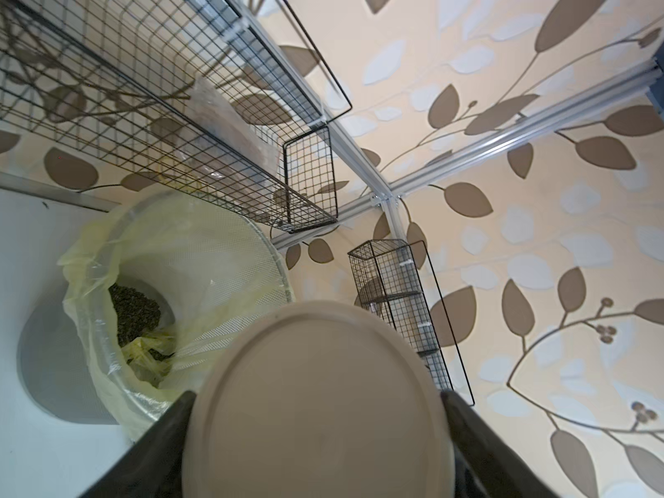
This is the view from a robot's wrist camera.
**Question:** Work out how far the surface at x=126, y=408 is from the camera's viewpoint.
[A] 208 mm
[B] 97 mm
[C] 45 mm
**Answer:** A

**Question:** distance from the surface at x=170, y=374 to the surface at x=499, y=425?
[A] 358 mm
[B] 649 mm
**Answer:** B

**Question:** depth of the surface at x=499, y=425
[A] 137 mm
[B] 284 mm
[C] 1214 mm
[D] 587 mm
**Answer:** D

**Question:** Which is at less depth: the surface at x=445, y=28 or the surface at x=266, y=30?
[A] the surface at x=445, y=28
[B] the surface at x=266, y=30
**Answer:** B

